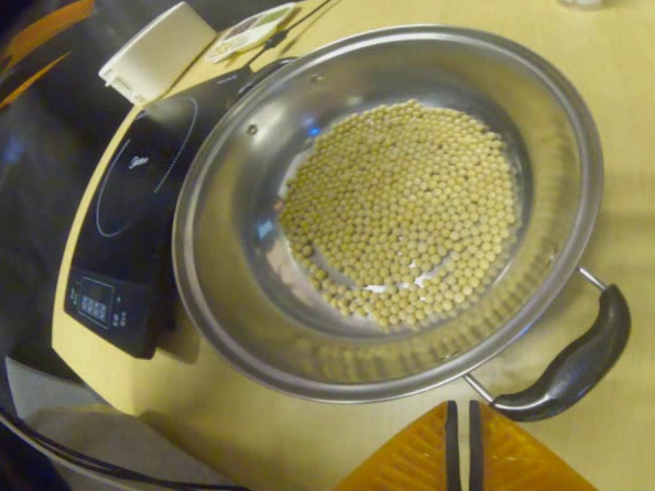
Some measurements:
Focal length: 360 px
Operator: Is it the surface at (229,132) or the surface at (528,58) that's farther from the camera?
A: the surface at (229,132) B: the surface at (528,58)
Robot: A
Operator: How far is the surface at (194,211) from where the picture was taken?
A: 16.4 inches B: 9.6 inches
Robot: B
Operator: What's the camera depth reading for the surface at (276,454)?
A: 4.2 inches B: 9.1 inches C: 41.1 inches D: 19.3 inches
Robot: B
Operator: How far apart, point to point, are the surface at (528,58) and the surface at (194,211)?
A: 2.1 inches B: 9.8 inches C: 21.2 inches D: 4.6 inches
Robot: B
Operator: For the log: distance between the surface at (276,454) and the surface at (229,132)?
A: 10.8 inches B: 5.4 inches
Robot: A
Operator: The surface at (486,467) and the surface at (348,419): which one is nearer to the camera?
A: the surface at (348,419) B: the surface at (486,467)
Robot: B
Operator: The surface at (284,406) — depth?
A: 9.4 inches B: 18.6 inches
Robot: A
